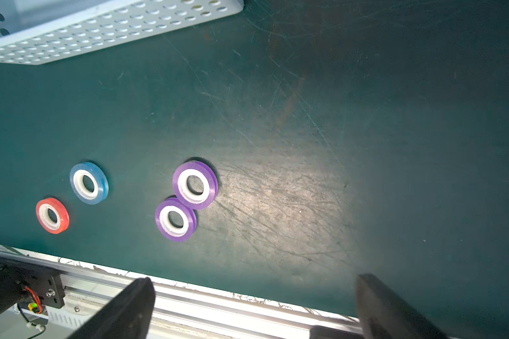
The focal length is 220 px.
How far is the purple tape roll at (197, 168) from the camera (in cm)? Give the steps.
Physical span ≈ 5.2 cm
Opposite edges: (181, 165), (209, 204)
Span in the image = √((209 - 181)² + (204 - 165)²) = 48 px
Depth = focal length · physical span / span in the image = 220 · 5.2 / 48 = 23.8 cm
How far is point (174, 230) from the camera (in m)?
0.276
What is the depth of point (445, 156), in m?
0.189
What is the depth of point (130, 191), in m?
0.281
